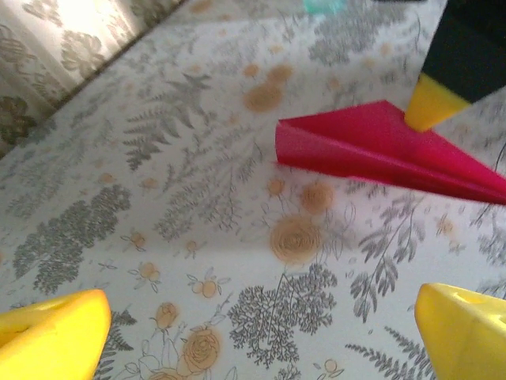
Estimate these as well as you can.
fingertips to the paper plane at 371,146 along approach axis (m) = 0.137
the paper plane at 371,146 horizontal side vs hand = right
